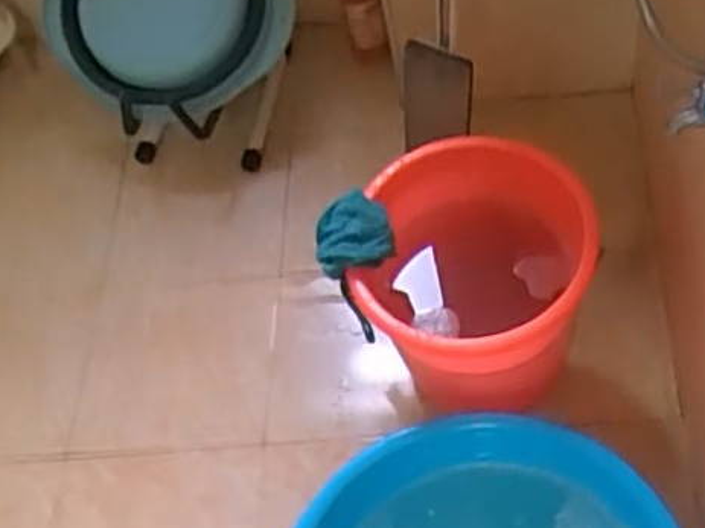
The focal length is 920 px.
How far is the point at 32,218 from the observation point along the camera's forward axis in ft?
5.788

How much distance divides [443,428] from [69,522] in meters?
0.565

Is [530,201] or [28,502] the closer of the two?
[530,201]

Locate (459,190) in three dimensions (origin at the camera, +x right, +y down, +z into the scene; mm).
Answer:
(150, -102, 1280)

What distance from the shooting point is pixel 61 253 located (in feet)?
5.564

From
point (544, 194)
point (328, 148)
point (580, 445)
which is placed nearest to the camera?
point (580, 445)

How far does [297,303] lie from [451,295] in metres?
0.260

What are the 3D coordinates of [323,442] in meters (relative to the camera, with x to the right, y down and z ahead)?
(-0.040, 0.260, 1.345)

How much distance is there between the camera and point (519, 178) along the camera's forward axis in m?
1.236

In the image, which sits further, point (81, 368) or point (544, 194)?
point (81, 368)

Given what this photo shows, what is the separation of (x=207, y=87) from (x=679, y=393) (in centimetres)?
87.8

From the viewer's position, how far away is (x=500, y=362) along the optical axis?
43.31 inches

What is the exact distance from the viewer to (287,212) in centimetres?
164.9

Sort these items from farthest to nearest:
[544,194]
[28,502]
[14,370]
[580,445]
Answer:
[14,370], [28,502], [544,194], [580,445]

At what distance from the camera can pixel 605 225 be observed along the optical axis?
4.895 feet

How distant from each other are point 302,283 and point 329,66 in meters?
0.434

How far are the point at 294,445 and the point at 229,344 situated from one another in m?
0.226

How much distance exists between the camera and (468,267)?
4.488 ft

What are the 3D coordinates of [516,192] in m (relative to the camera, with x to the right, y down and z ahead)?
(0.228, -0.099, 1.260)

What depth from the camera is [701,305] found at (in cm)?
119.0

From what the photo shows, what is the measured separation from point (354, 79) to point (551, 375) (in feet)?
2.284

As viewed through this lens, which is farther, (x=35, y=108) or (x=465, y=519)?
(x=35, y=108)

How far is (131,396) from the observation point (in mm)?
1474
